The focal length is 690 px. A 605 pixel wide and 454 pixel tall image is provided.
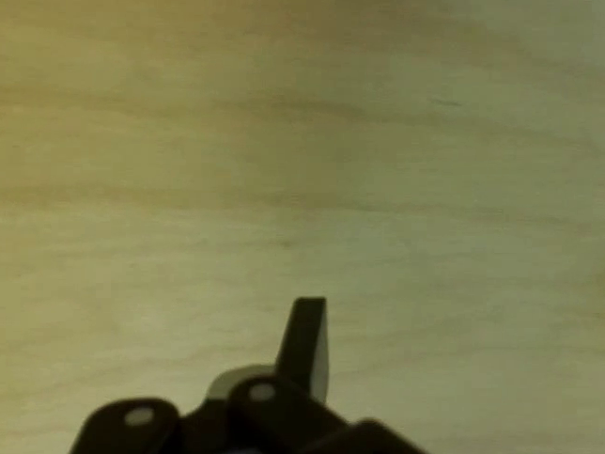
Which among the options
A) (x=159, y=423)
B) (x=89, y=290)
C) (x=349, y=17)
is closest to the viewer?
(x=159, y=423)

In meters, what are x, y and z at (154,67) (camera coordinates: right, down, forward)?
(-0.032, -0.035, 0.158)

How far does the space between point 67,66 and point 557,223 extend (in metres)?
0.122

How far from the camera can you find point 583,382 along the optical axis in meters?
0.189

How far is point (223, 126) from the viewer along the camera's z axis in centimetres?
16.3

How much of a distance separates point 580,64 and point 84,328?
0.138m

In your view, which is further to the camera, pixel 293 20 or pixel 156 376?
pixel 156 376

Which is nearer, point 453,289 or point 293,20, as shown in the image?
point 293,20

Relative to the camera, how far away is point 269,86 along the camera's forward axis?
0.159 meters

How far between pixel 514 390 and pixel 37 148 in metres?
0.138

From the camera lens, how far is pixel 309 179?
167mm

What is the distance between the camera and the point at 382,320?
7.12 inches

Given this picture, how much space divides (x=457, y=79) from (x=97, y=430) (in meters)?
0.106

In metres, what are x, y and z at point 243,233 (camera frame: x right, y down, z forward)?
(-0.014, 0.002, 0.172)

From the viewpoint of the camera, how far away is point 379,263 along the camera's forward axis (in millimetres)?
175

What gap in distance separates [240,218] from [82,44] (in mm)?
51

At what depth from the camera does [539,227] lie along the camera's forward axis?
17.1 cm

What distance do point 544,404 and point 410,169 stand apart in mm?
82

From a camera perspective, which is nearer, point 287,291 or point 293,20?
point 293,20

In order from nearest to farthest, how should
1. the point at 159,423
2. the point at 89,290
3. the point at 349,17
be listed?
the point at 159,423, the point at 349,17, the point at 89,290

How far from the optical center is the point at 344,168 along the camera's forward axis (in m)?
0.166

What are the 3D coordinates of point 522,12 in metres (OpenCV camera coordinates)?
(0.050, -0.049, 0.153)

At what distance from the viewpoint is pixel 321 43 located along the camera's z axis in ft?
0.511
